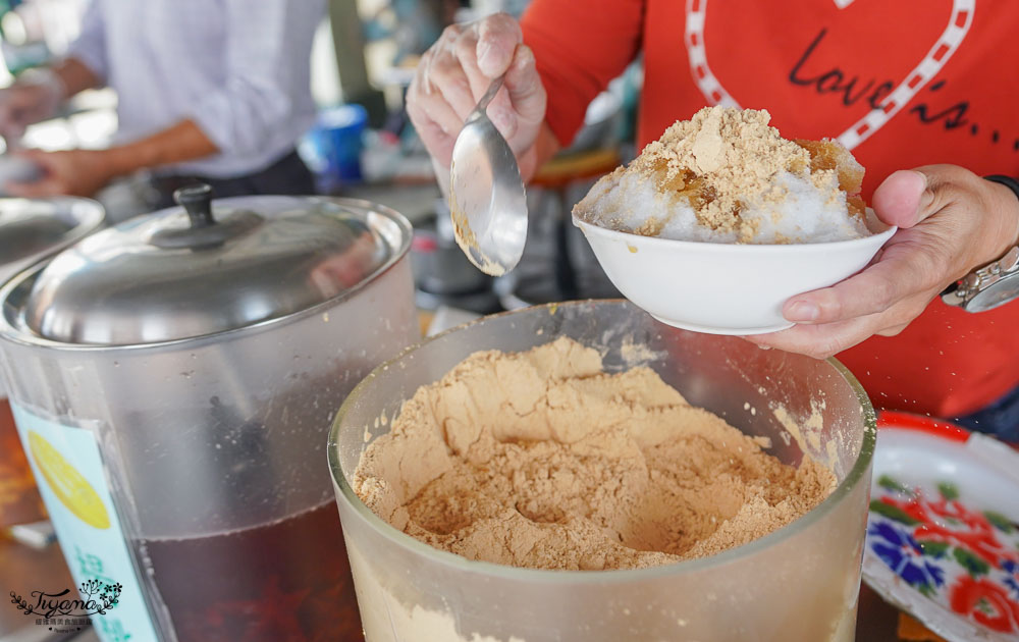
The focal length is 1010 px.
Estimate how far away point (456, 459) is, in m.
0.550
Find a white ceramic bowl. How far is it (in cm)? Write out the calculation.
Position in the image: (723, 277)
Opposite edges: (607, 274), (876, 253)
Span in the image = √((876 − 607)² + (274 − 253)²) = 270 px
Physical span ≈ 12.4 cm
Depth = focal length × physical span / span in the image = 1010 × 12.4 / 270 = 46.4 cm
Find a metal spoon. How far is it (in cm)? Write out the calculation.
Position in the image: (486, 193)
Opposite edges: (492, 81), (494, 274)
Span in the image = √((494 − 492)² + (274 − 81)²) = 193 px
Physical span ≈ 10.9 cm
Depth = focal length × physical span / span in the image = 1010 × 10.9 / 193 = 57.0 cm
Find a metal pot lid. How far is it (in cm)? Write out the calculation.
Position in the image: (212, 267)
Opposite edges: (25, 307), (408, 227)
Span in the image = √((408 − 25)² + (307 − 227)²) = 391 px
Physical span ≈ 22.5 cm
Depth = focal length × physical span / span in the image = 1010 × 22.5 / 391 = 58.1 cm
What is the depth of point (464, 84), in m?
0.652
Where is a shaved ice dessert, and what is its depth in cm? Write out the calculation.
Position in the image: (733, 186)
Opposite edges: (594, 186), (859, 186)
Span in the image = 859 − 594 = 265 px
Physical span ≈ 12.6 cm
Depth = focal length × physical span / span in the image = 1010 × 12.6 / 265 = 48.0 cm
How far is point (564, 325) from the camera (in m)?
0.579
